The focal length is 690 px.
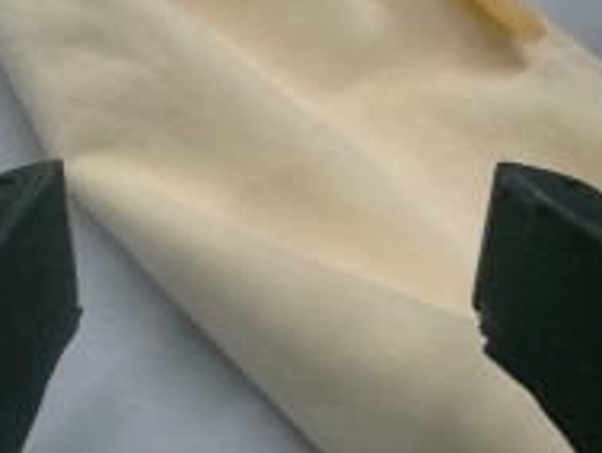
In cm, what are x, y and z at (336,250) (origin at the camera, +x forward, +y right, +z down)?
(15.9, 0.8, 0.6)

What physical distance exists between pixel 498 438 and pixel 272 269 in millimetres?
54

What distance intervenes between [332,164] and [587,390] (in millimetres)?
84

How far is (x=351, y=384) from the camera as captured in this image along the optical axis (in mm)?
137

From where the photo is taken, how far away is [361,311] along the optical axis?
0.137 meters

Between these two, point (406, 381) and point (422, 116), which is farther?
point (422, 116)

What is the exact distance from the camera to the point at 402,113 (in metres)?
0.197

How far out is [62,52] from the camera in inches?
5.93

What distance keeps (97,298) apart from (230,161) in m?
0.044

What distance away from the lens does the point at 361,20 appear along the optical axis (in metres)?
0.192

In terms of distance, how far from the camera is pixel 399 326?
5.30 inches

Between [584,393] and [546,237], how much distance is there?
2.1cm

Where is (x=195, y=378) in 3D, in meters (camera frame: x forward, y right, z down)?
(0.153, -0.024, 0.034)

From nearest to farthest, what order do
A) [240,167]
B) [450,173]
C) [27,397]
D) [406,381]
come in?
[27,397]
[406,381]
[240,167]
[450,173]

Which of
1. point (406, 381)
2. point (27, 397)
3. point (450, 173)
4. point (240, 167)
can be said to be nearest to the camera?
point (27, 397)

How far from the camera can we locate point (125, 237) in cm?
14.6

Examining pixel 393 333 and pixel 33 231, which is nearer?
pixel 33 231

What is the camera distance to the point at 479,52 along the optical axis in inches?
8.14

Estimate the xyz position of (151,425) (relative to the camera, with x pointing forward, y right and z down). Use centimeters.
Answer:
(14.3, -3.2, 4.3)

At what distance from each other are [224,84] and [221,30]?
1.17 inches

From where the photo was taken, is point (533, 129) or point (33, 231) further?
point (533, 129)

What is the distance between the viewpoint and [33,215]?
9.3cm

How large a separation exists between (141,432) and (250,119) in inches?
2.82
